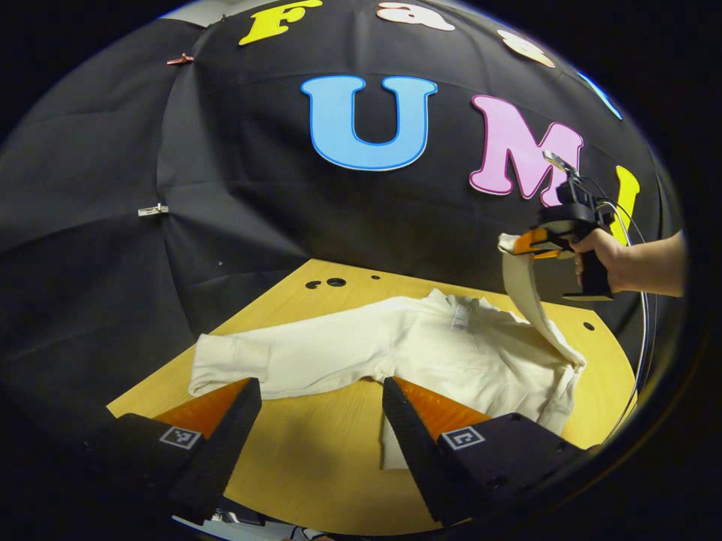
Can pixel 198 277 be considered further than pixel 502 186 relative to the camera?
Yes

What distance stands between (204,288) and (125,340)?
1.077 feet

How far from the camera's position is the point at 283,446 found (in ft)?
0.665

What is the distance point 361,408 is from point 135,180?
2.525ft

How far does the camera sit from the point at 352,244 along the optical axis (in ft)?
2.279

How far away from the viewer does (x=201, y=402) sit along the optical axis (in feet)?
0.289

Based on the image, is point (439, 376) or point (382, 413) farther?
point (439, 376)

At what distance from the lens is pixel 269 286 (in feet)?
2.545

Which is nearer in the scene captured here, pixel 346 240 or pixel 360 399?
pixel 360 399

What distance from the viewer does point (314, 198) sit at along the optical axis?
0.628m

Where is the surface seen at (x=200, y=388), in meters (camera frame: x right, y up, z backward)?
(-0.232, -0.204, -0.259)

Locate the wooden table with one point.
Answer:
[309,466]

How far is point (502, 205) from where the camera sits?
1.653ft

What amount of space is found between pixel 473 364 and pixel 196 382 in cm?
44.7

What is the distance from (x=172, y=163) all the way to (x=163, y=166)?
0.097 feet

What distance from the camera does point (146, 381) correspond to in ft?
0.767

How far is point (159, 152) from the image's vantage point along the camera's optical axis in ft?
1.362

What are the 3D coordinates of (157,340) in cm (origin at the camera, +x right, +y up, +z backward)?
(-60.3, -24.1, -50.4)
